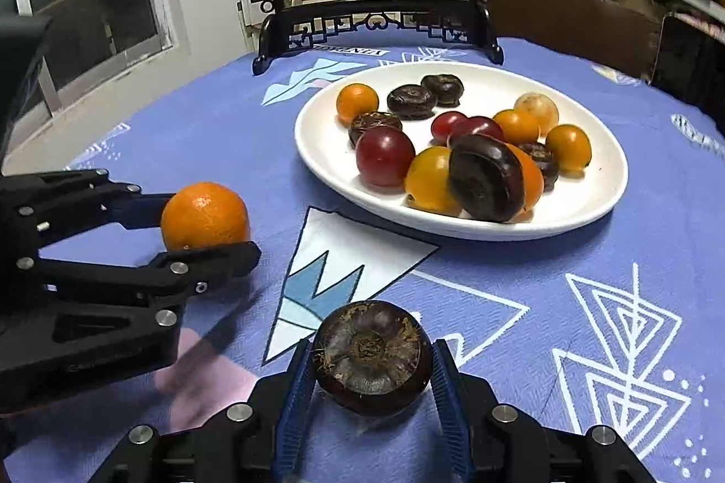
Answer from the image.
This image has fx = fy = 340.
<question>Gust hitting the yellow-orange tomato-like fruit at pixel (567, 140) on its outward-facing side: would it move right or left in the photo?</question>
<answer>left</answer>
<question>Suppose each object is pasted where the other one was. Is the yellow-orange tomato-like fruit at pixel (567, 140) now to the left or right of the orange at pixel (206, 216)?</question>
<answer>left</answer>
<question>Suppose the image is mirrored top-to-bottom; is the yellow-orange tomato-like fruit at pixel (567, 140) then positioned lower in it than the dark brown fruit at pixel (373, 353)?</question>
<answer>yes</answer>
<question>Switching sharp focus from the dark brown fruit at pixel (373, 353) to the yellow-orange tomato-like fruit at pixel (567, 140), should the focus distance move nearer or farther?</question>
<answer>farther</answer>
